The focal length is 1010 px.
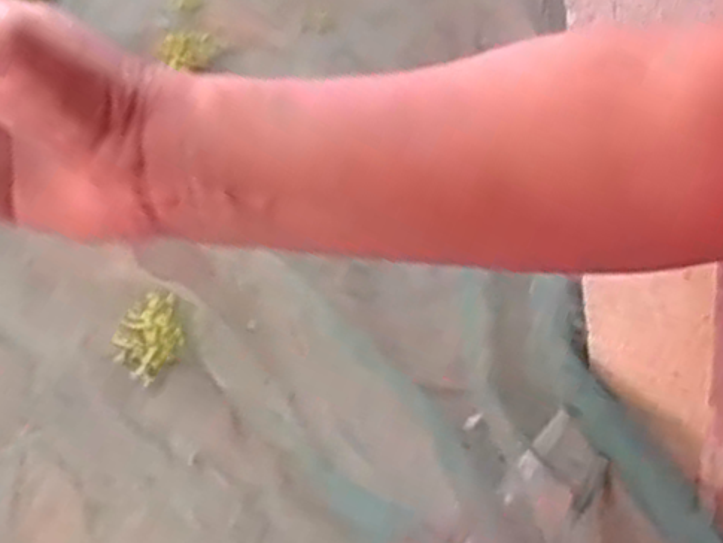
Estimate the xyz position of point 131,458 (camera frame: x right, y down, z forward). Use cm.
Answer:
(-24.5, 20.2, 120.4)

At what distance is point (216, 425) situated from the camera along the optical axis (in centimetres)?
120.8

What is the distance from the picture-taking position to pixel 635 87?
1.073 feet

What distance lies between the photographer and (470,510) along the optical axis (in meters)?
1.024

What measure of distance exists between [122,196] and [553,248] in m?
0.153

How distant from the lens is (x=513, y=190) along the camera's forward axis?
0.345m

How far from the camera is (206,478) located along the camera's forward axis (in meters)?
1.170

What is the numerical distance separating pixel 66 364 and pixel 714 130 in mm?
1083

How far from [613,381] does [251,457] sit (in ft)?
1.358

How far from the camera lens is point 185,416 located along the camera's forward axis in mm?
1226

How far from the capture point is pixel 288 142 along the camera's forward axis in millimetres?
353

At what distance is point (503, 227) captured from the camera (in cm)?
35.3

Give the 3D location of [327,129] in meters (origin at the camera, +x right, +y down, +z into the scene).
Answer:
(-0.010, -0.050, 0.351)

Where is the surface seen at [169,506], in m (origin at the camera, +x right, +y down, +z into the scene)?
(-0.196, 0.245, 1.156)

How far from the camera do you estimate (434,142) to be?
0.344 m

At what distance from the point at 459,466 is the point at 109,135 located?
0.772 meters
